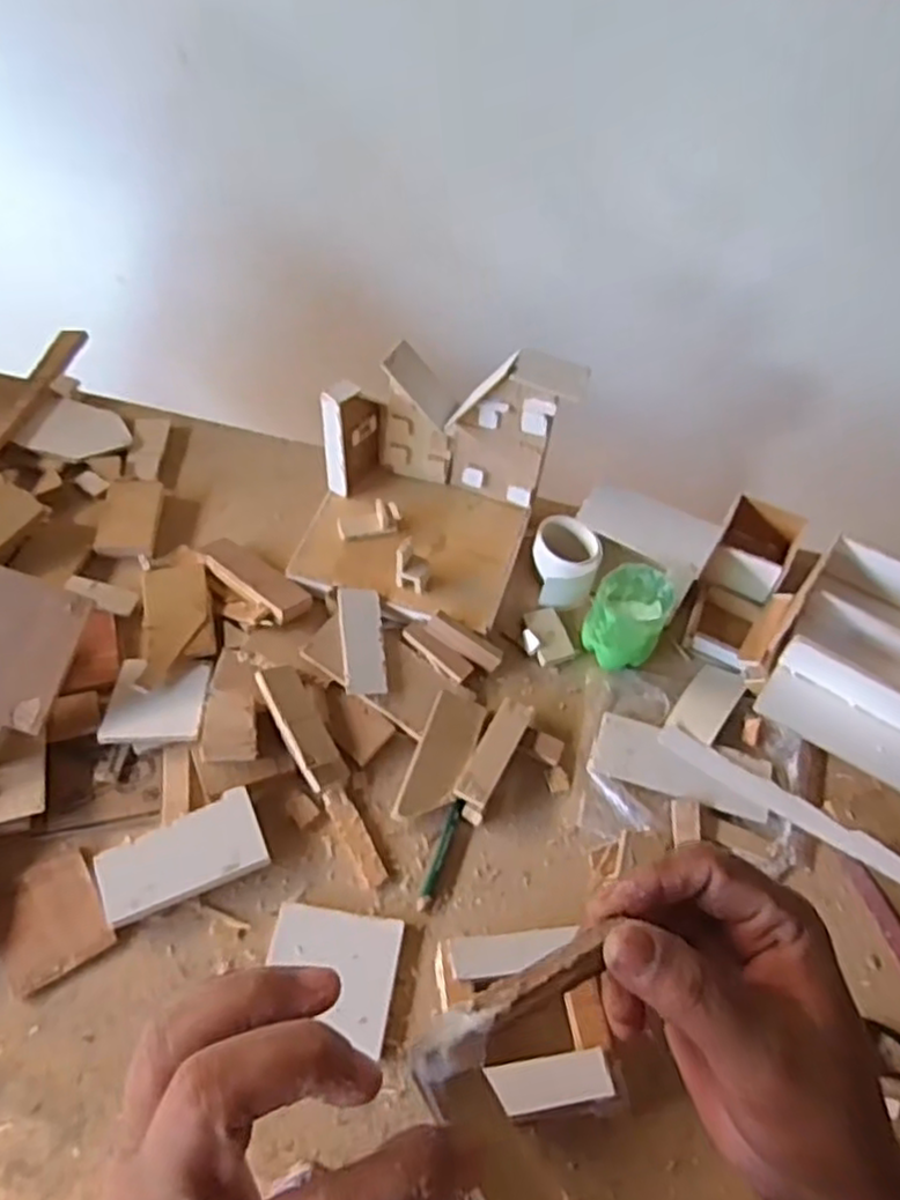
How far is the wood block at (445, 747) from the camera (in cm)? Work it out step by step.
Edges: (459, 694), (406, 820)
True size ~ 9.8 cm
Size in pixels = sqrt((459 - 406)**2 + (820 - 694)**2) = 137 px
Focal length ~ 790 px
Distance = focal length * true size / size in pixels = 790 * 9.8 / 137 = 56.5 cm
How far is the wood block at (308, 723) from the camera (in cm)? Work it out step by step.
Edges: (271, 667), (330, 786)
True size ~ 9.5 cm
Size in pixels = sqrt((330 - 271)**2 + (786 - 667)**2) = 133 px
Distance = focal length * true size / size in pixels = 790 * 9.5 / 133 = 56.4 cm
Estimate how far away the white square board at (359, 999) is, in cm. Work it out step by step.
Edges: (397, 919), (371, 1059)
True size ~ 8.9 cm
Size in pixels = sqrt((397 - 371)**2 + (1059 - 919)**2) = 142 px
Distance = focal length * true size / size in pixels = 790 * 8.9 / 142 = 49.5 cm
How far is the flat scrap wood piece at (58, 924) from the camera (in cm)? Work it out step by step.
Edges: (0, 954), (102, 908)
True size ~ 7.1 cm
Size in pixels = sqrt((102 - 0)**2 + (954 - 908)**2) = 112 px
Distance = focal length * true size / size in pixels = 790 * 7.1 / 112 = 50.1 cm
